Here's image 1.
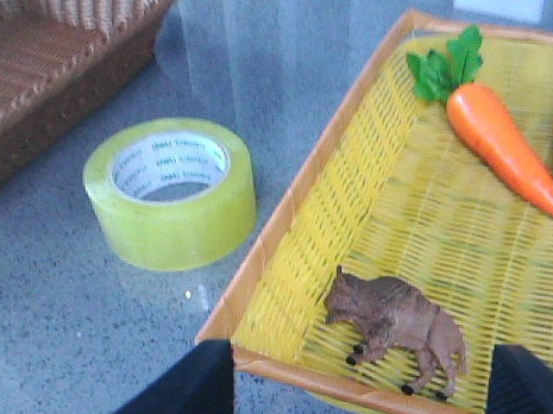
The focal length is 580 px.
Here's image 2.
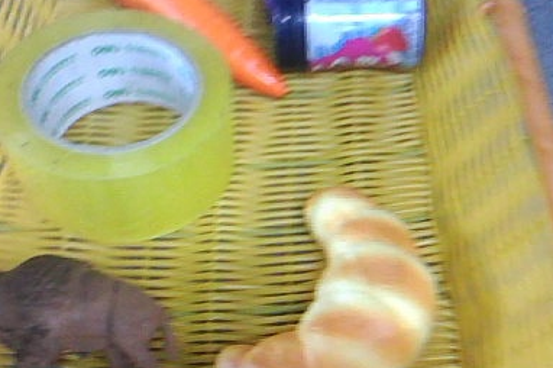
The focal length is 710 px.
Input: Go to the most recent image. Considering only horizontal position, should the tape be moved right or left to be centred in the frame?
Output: right
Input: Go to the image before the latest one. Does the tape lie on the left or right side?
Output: left
